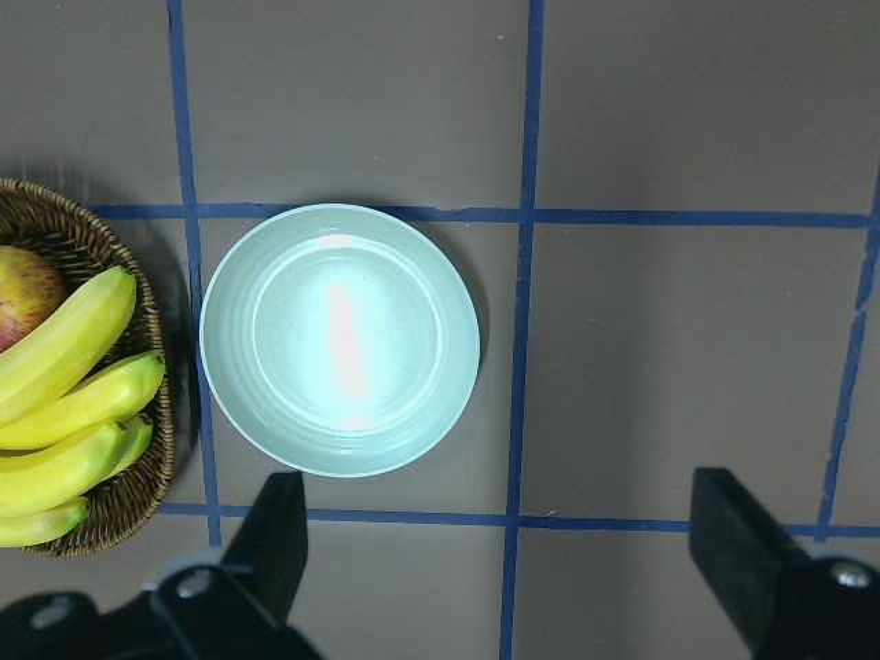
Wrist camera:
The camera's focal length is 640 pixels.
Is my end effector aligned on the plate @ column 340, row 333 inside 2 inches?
no
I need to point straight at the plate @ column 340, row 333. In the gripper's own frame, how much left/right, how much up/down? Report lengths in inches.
left by 3.9 inches; down by 1.1 inches
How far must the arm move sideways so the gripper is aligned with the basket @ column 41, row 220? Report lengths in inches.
left by 12.0 inches
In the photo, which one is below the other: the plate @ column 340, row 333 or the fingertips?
the fingertips
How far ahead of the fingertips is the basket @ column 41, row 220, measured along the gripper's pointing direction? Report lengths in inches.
11.7 inches
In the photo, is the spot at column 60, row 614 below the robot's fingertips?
yes
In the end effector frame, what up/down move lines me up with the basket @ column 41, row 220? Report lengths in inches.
up by 2.1 inches
